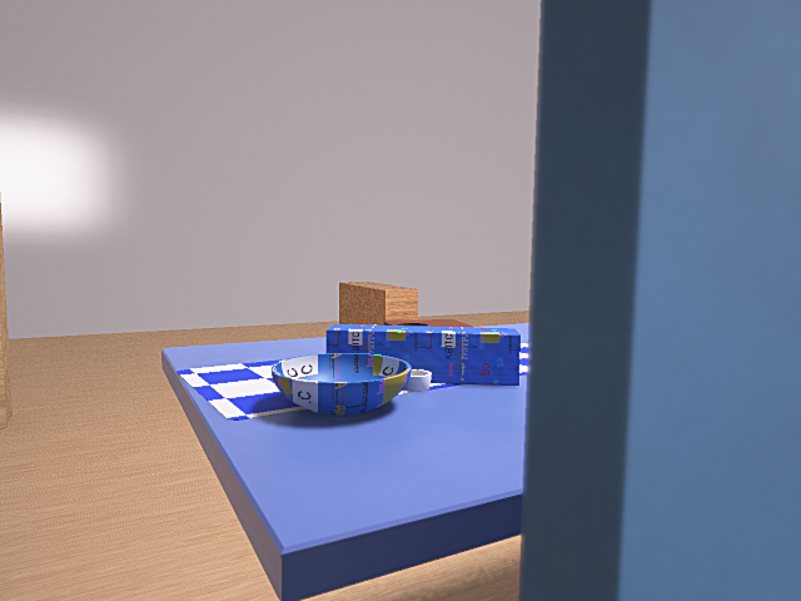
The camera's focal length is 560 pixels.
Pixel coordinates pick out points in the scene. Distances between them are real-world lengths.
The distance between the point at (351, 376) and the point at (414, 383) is 6.3 centimetres.
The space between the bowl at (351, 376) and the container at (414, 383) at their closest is 1.8 centimetres.
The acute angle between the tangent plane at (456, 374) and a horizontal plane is 90°.
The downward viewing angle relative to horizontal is 6°.
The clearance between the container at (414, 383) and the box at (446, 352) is 0.6 centimetres.
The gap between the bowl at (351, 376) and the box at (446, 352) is 2.5 centimetres.
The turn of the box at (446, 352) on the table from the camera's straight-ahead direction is 86°.
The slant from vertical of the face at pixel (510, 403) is 90°.
